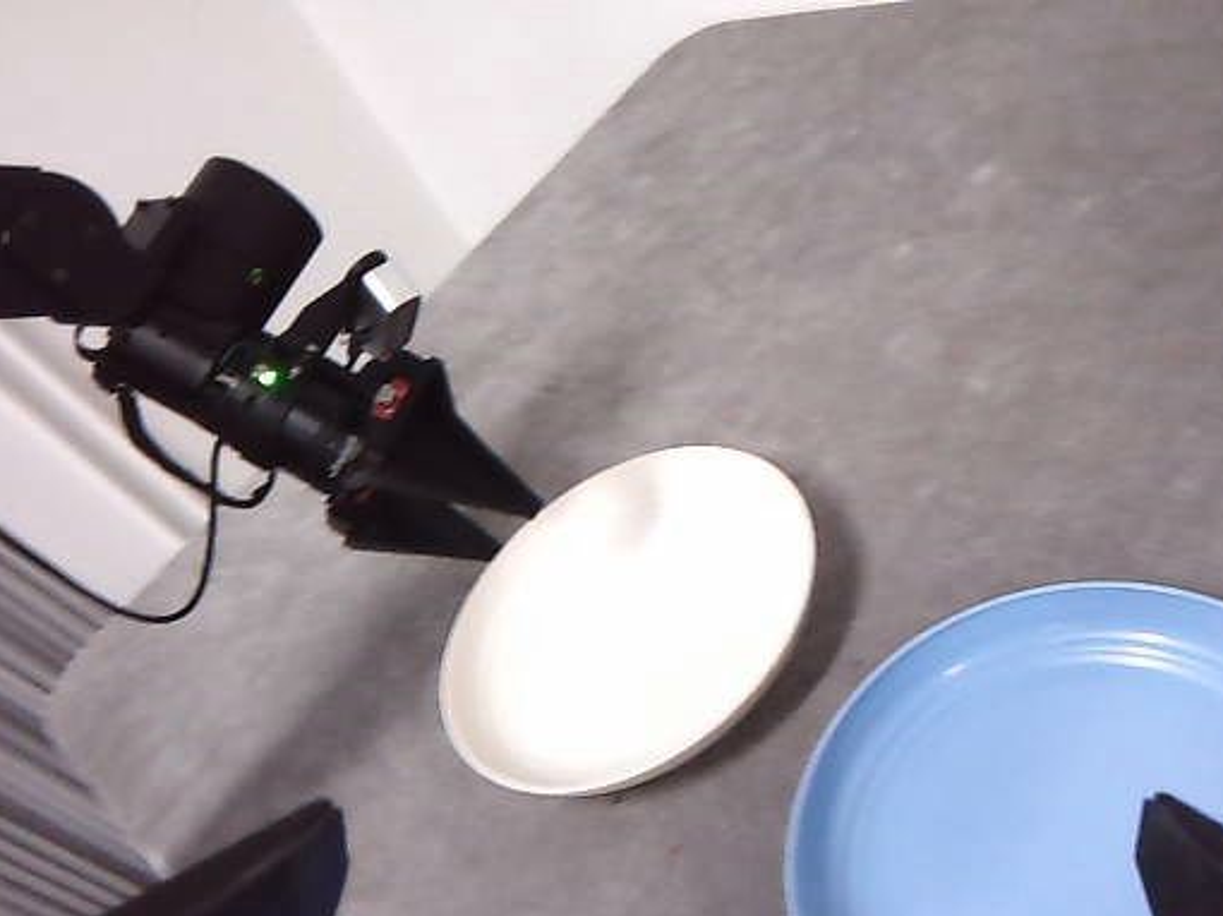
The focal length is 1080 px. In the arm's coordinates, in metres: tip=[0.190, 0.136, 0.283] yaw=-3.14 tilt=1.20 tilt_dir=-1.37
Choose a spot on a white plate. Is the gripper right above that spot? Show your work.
White plate: pixel (631, 615)
Where the gripper would land: below the image
Offset right in the image ≈ -0.179 m
Offset up in the image ≈ 0.297 m
Image right, in the arm's axes = (cos(yaw), sin(yaw)) = (cos(-3.14), sin(-3.14)) = (-1.000, -0.002)
Image up, in the arm's axes = (-sin(yaw), cos(yaw)) = (0.002, -1.000)
Move = offset right · image right + offset up · image up = -0.179 · (-1.000, -0.002) + 0.297 · (0.002, -1.000) = (0.180, -0.297) m
Goal = tip + move = (0.190, 0.136) + (0.180, -0.297) = (0.370, -0.161) m
Length of the move = √(0.180² + (-0.297)²) = 0.347 m
Lined up (within 0.02 m)? 0.347 ≥ 0.02, so no
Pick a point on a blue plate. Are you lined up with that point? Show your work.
Blue plate: pixel (1106, 850)
Where the gripper would land: below the image
Offset right in the image ≈ 0.012 m
Offset up in the image ≈ 0.128 m
Image right, in the arm's axes = (cos(yaw), sin(yaw)) = (cos(-3.14), sin(-3.14)) = (-1.000, -0.002)
Image up, in the arm's axes = (-sin(yaw), cos(yaw)) = (0.002, -1.000)
Move = offset right · image right + offset up · image up = 0.012 · (-1.000, -0.002) + 0.128 · (0.002, -1.000) = (-0.012, -0.128) m
Goal = tip + move = (0.190, 0.136) + (-0.012, -0.128) = (0.178, 0.008) m
Length of the move = √((-0.012)² + (-0.128)²) = 0.129 m
Lined up (within 0.02 m)? 0.129 ≥ 0.02, so no
